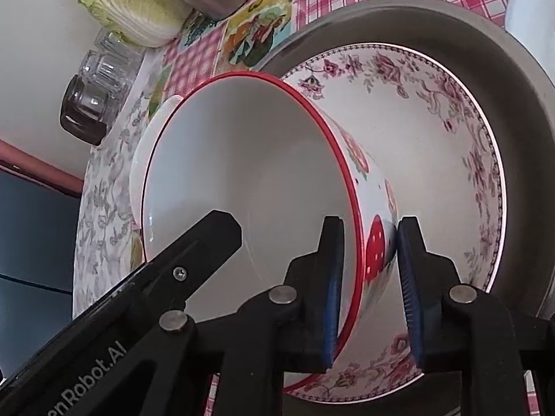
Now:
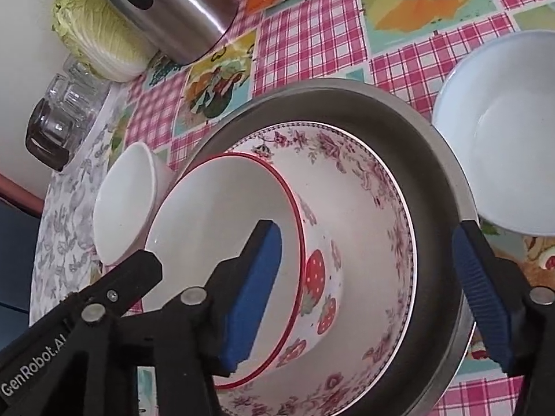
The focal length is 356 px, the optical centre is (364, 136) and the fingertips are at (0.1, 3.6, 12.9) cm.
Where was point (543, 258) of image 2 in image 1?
out of view
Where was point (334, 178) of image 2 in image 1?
[395, 106]
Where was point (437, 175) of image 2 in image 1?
[520, 86]
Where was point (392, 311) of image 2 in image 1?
[473, 253]
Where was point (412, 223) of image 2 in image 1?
[496, 140]
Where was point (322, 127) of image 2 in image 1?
[379, 47]
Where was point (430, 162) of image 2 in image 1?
[509, 72]
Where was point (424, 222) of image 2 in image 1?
[506, 141]
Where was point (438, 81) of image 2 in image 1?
[498, 3]
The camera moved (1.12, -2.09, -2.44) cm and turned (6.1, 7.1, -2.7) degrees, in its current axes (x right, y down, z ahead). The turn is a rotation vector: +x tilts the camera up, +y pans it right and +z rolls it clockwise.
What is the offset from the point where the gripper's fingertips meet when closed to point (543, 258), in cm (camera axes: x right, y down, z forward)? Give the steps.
Same point in image 1: out of view, so can't triangulate
Depth ≈ 17.3 cm
Right of the camera ≈ 10.0 cm
Down from the camera ≈ 6.9 cm
Offset = (right, down, depth) − fingertips = (10.0, 6.9, 17.3) − (0.1, 3.6, 12.9) = (9.9, 3.3, 4.4) cm
Between the fingers? no
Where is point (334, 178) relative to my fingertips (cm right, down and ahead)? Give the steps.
Same point in image 1: (395, 106)
Lens distortion: small
With the camera's turn undone = (395, 106) rotated by (-6.1, -7.1, 2.7) degrees = (351, 144)
Disparity in y = 144 − 178 = -34 px
Pixels from centre = 144 − 136 = 8 px
Depth = (focal length × move down − pixels from centre × move ahead) ÷ disparity = (356 × (-2.09) − 8 × (-2.44)) ÷ (-34) = (-744.04 − (-19.52)) ÷ (-34) = -724.52 ÷ (-34) = 21.3 cm
Right of the camera = (x − centre x) × depth ÷ focal length = (334 − 364) × 21.3 ÷ 356 = -1.8 cm
Down from the camera = (y − centre y) × depth ÷ focal length = (178 − 136) × 21.3 ÷ 356 = 2.5 cm
Offset = (right, down, depth) − fingertips = (-1.8, 2.5, 21.3) − (0.1, 3.6, 12.9) = (-1.9, -1.1, 8.4) cm
Between the fingers? no
